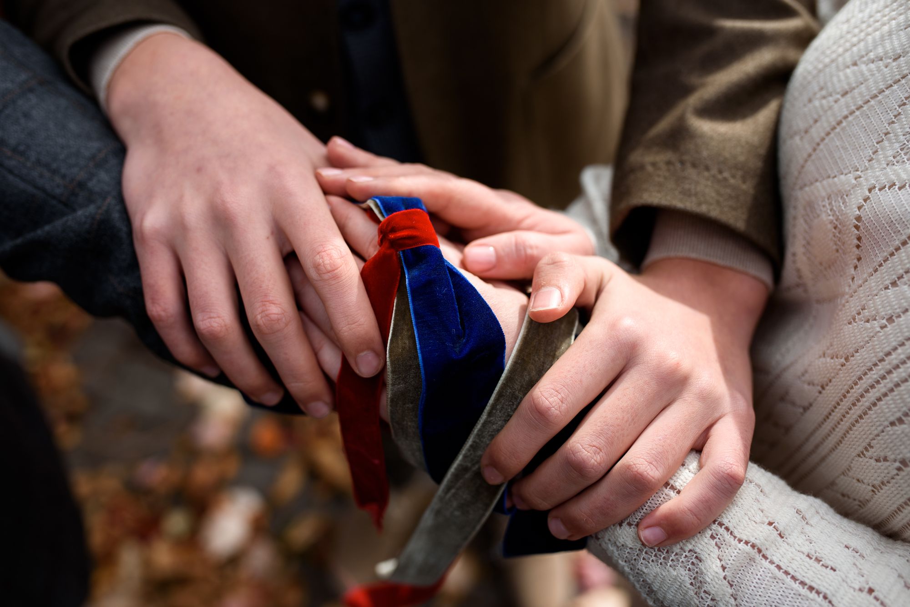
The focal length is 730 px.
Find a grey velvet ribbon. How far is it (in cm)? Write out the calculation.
Position in the image: (464, 471)
Opposite edges: (412, 583), (527, 318)
Apparent span = √((527 - 412)² + (583 - 318)²) = 289 px
Real span ≈ 13.7 cm
Distance from the camera = focal length × real span / apparent span = 730 × 13.7 / 289 = 34.6 cm
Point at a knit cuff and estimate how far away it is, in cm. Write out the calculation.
Position in the image: (706, 244)
Opposite edges: (654, 229), (770, 264)
Apparent span = √((770 - 654)² + (264 - 229)²) = 121 px
Real span ≈ 6.5 cm
Distance from the camera = focal length × real span / apparent span = 730 × 6.5 / 121 = 39.2 cm
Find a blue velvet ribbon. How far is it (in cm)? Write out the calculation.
Position in the image: (460, 373)
Opposite edges: (389, 196), (526, 554)
Apparent span = √((526 - 389)² + (554 - 196)²) = 383 px
Real span ≈ 17.3 cm
Distance from the camera = focal length × real span / apparent span = 730 × 17.3 / 383 = 33.0 cm
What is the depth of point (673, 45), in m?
0.423
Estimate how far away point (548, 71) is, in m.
0.543
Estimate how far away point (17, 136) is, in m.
0.369
